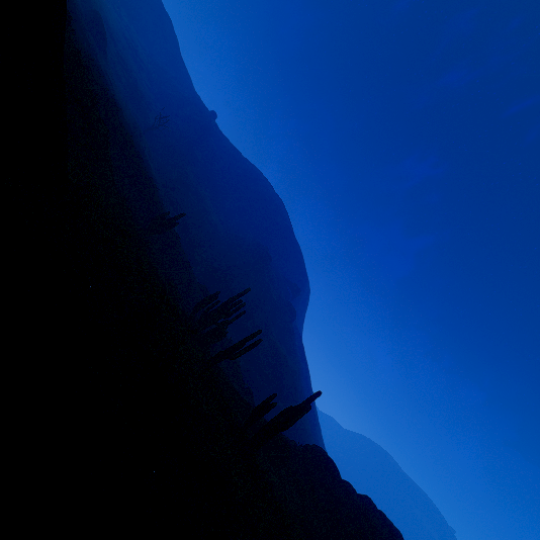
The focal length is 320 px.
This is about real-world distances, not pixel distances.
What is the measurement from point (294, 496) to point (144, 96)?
80.4m

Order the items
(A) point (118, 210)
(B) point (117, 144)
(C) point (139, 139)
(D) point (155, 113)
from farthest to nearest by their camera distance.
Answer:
(D) point (155, 113) > (C) point (139, 139) > (B) point (117, 144) > (A) point (118, 210)

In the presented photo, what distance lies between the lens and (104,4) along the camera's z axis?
6714cm

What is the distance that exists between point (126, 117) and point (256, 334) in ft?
147

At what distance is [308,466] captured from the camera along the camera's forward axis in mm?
23558

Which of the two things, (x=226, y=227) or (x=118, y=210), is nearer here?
(x=118, y=210)

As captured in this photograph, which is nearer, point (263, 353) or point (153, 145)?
point (263, 353)

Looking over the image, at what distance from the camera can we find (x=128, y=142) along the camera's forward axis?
1289 inches

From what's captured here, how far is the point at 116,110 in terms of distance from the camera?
32.5 metres

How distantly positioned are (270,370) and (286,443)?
34440 millimetres

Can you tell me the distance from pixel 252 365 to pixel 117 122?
39.3 metres

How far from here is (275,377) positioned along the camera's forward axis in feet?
179

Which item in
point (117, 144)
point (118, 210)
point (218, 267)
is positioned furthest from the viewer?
point (218, 267)

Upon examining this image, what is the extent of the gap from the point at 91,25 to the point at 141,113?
1966cm

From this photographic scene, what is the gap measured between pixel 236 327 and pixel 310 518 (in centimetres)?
3772

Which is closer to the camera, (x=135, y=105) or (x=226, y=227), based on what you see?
(x=135, y=105)

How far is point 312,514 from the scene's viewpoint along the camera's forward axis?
19776 mm

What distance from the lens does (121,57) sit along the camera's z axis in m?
65.5

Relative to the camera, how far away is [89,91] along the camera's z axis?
16.8 metres

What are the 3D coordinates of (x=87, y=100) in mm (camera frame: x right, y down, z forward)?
(-9652, -8940, 16426)

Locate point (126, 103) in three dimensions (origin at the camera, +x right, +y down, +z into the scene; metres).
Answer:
(-27.83, -32.27, 60.86)

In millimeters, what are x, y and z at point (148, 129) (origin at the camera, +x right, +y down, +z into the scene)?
(-23845, -27312, 61504)

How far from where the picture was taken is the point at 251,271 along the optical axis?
67823 mm
